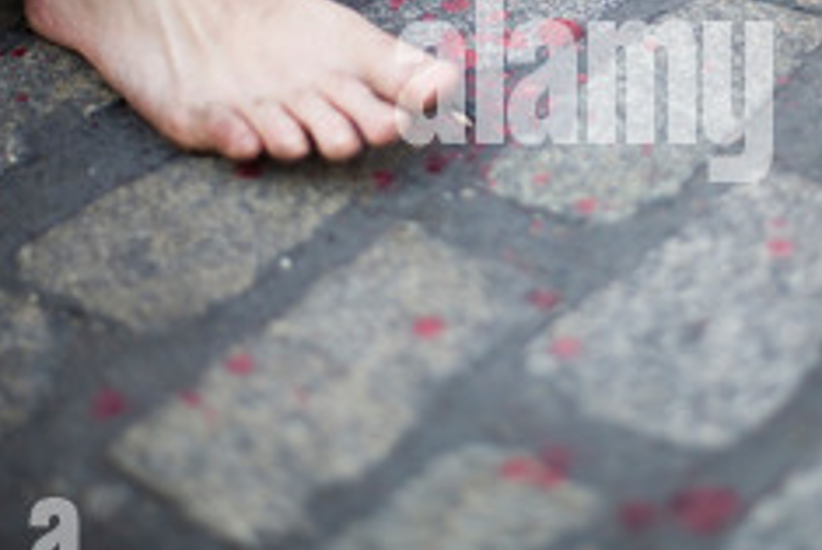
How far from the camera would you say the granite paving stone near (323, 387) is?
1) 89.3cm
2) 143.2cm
1) 89.3cm
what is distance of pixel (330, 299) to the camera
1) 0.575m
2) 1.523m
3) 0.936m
3) 0.936m
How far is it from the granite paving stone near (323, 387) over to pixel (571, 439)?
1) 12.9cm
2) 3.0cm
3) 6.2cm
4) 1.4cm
1) 12.9cm
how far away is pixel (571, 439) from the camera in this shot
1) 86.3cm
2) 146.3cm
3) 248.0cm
1) 86.3cm
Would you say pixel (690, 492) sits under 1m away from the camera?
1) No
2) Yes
2) Yes
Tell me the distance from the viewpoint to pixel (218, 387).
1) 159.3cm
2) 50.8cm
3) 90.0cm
3) 90.0cm
